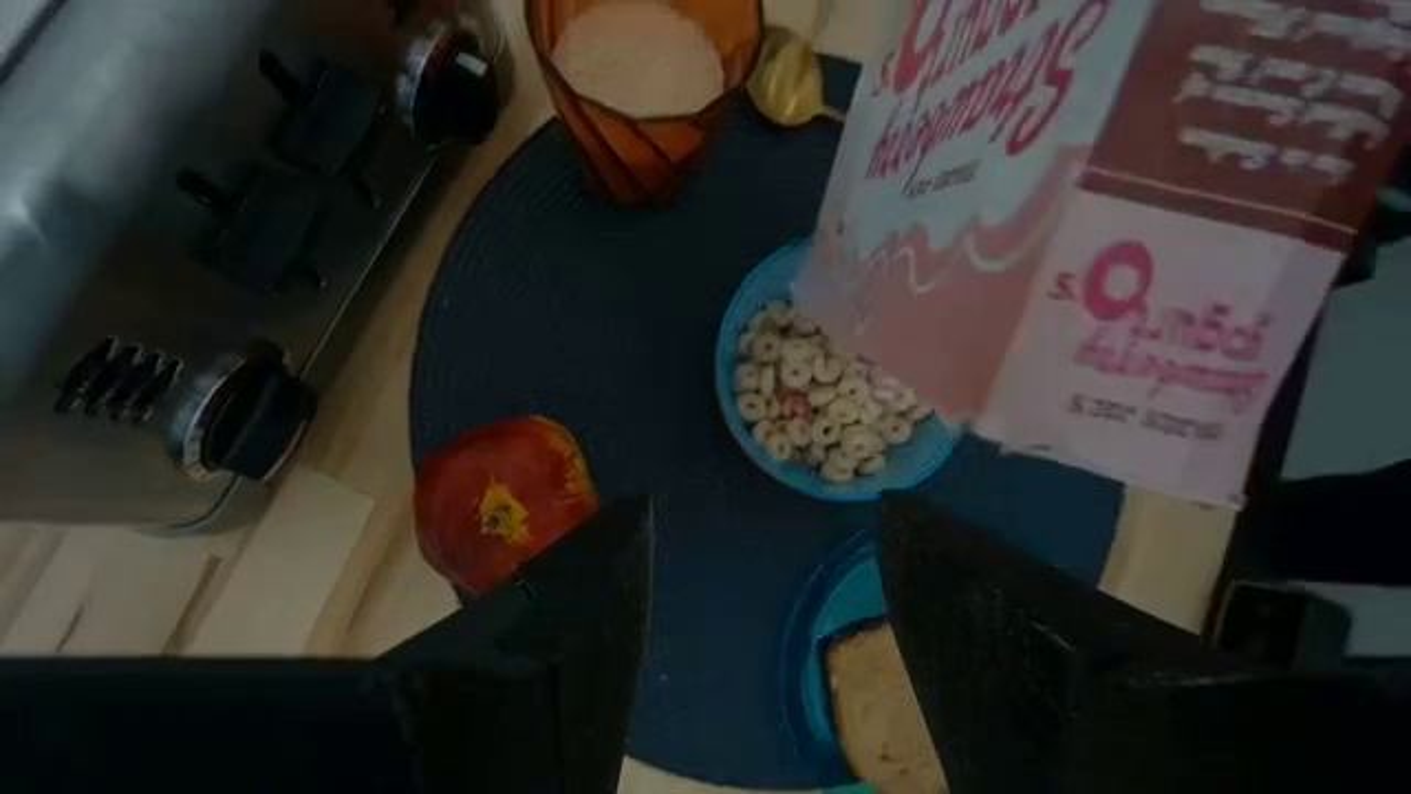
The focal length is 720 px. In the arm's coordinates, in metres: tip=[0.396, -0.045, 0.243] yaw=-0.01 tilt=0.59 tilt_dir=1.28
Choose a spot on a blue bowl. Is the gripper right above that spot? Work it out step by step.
Blue bowl: at (913, 462)
Where the gripper would land: (643, 549)
Error right in the picture ~ 0.116 m
Error up in the picture ~ 0.038 m
Picture right, in the arm's axes = (cos(yaw), sin(yaw)) = (cos(-0.01), sin(-0.01)) = (1.000, -0.010)
Picture up, in the arm's axes = (-sin(yaw), cos(yaw)) = (0.010, 1.000)
Move = error right * picture right + error up * picture up = 0.116 * (1.000, -0.010) + 0.038 * (0.010, 1.000) = (0.116, 0.037) m
Goal = tip + move = (0.396, -0.045) + (0.116, 0.037) = (0.512, -0.008) m
Length of the move = sqrt(0.116**2 + 0.037**2) = 0.122 m
Lined up (within 0.02 m)? 0.122 >= 0.02, so no
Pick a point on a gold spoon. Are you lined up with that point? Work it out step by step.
Gold spoon: at (785, 78)
Where the gripper would land: (643, 549)
Error right in the picture ~ 0.070 m
Error up in the picture ~ 0.246 m
Picture right, in the arm's axes = (cos(yaw), sin(yaw)) = (cos(-0.01), sin(-0.01)) = (1.000, -0.010)
Picture up, in the arm's axes = (-sin(yaw), cos(yaw)) = (0.010, 1.000)
Move = error right * picture right + error up * picture up = 0.070 * (1.000, -0.010) + 0.246 * (0.010, 1.000) = (0.072, 0.245) m
Goal = tip + move = (0.396, -0.045) + (0.072, 0.245) = (0.468, 0.200) m
Length of the move = sqrt(0.072**2 + 0.245**2) = 0.255 m
Lined up (within 0.02 m)? 0.255 >= 0.02, so no
